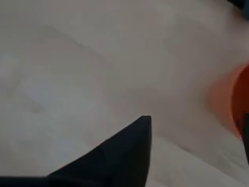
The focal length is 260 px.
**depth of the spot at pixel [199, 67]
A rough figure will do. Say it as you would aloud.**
Twenty-six centimetres.

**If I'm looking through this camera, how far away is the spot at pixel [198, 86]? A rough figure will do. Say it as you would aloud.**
Twenty-six centimetres.

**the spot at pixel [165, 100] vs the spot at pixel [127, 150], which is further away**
The spot at pixel [165, 100].

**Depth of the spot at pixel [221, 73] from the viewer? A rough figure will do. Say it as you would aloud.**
Twenty-six centimetres.

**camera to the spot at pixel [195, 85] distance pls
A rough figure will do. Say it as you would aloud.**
Twenty-six centimetres.

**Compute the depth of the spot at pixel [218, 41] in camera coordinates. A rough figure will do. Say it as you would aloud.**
Twenty-six centimetres.

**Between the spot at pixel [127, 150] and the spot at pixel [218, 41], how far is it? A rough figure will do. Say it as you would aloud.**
Twenty-two centimetres.

